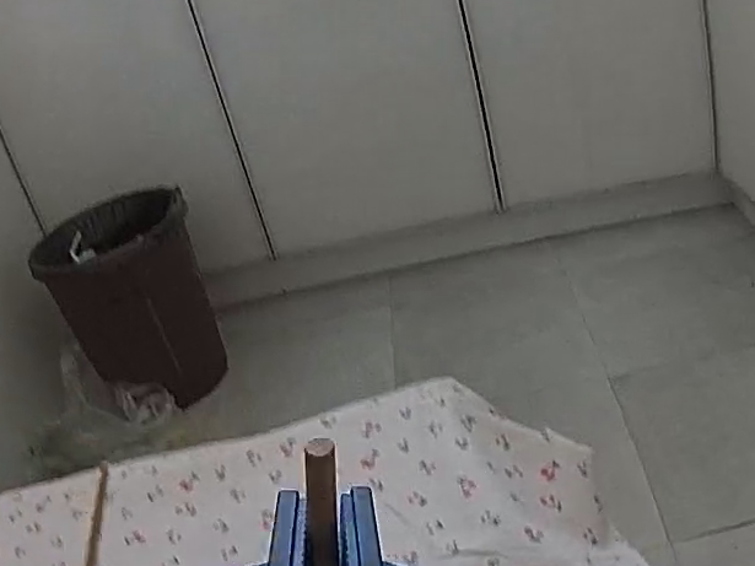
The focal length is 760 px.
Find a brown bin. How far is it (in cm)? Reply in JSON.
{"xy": [123, 276], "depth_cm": 104.5}
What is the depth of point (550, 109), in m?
1.166
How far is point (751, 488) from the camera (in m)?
0.759
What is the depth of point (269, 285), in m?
1.386
